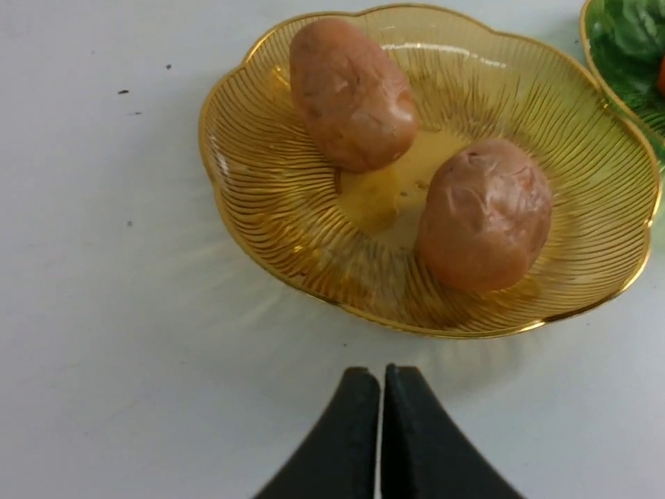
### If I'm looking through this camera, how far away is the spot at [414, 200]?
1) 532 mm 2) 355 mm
2) 355 mm

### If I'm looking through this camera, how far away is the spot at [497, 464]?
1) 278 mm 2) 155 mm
1) 278 mm

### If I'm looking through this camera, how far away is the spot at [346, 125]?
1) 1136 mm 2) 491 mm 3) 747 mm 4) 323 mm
4) 323 mm

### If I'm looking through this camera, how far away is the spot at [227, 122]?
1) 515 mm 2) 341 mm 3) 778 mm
2) 341 mm

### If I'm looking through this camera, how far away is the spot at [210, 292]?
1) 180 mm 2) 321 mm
2) 321 mm

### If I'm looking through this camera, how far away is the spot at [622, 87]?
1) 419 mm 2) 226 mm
1) 419 mm

